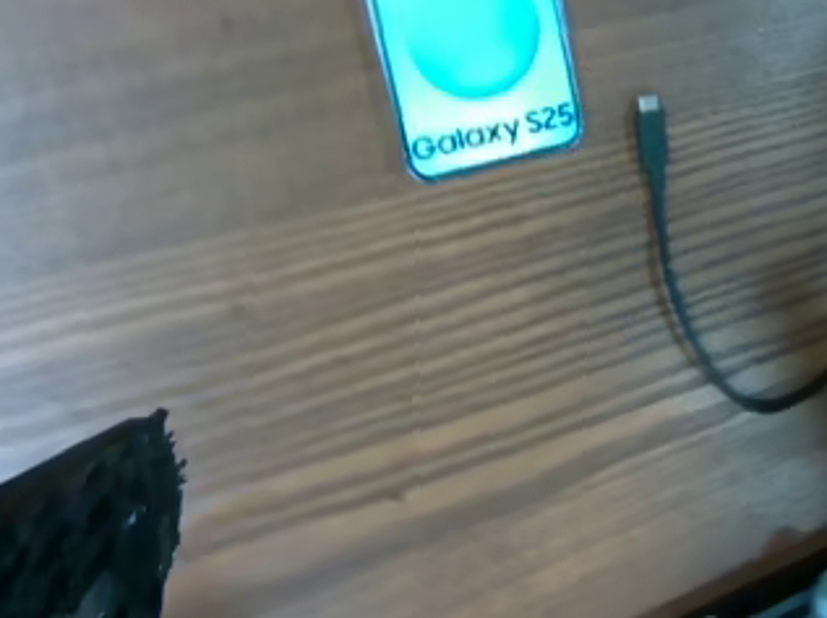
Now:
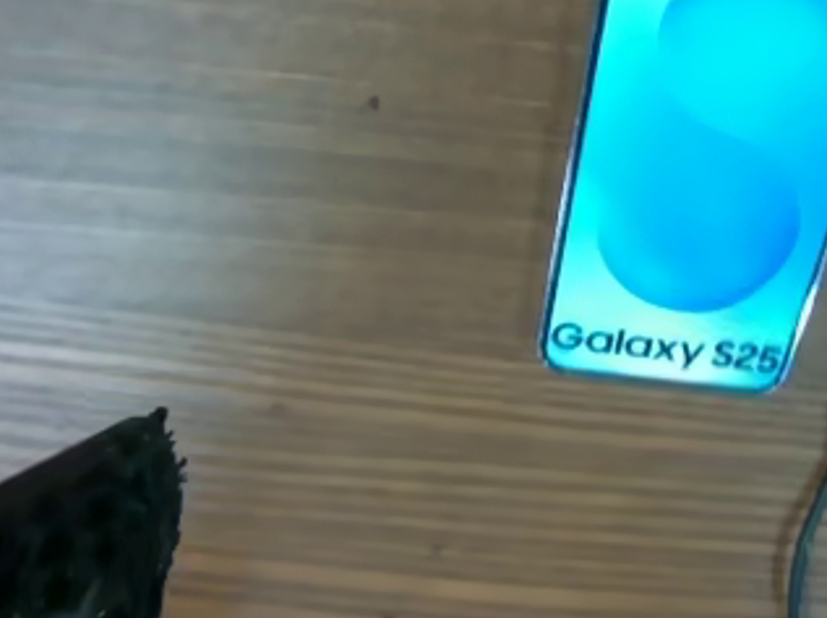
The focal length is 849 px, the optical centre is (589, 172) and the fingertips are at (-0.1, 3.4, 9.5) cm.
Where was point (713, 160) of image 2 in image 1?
out of view
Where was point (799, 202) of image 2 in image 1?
out of view
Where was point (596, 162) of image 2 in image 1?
[390, 11]
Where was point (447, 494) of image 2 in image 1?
[395, 340]
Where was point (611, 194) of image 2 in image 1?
[410, 29]
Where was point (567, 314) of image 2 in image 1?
[416, 130]
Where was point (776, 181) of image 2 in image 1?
out of view
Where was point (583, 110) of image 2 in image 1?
out of view
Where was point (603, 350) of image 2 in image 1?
[453, 150]
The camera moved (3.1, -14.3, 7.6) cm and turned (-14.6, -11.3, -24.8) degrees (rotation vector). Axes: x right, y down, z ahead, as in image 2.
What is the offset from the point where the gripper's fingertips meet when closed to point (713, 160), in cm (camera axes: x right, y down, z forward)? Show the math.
Same point in image 1: out of view, so can't triangulate
Depth ≈ 20.7 cm
Right of the camera = (x - centre x) * depth / focal length = (713 - 589) * 20.7 / 849 = 3.0 cm
Down from the camera = (y - centre y) * depth / focal length = (160 - 172) * 20.7 / 849 = -0.3 cm
From the fingertips = (right, down, depth) - fingertips = (3.0, -0.3, 20.7) - (-0.1, 3.4, 9.5) = (3.1, -3.7, 11.2) cm
Between the fingers? no
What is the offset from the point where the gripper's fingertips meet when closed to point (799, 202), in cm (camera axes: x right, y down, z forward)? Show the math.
Same point in image 1: out of view, so can't triangulate
Depth ≈ 21.3 cm
Right of the camera = (x - centre x) * depth / focal length = (799 - 589) * 21.3 / 849 = 5.3 cm
Down from the camera = (y - centre y) * depth / focal length = (202 - 172) * 21.3 / 849 = 0.8 cm
From the fingertips = (right, down, depth) - fingertips = (5.3, 0.8, 21.3) - (-0.1, 3.4, 9.5) = (5.4, -2.6, 11.8) cm
Between the fingers? no
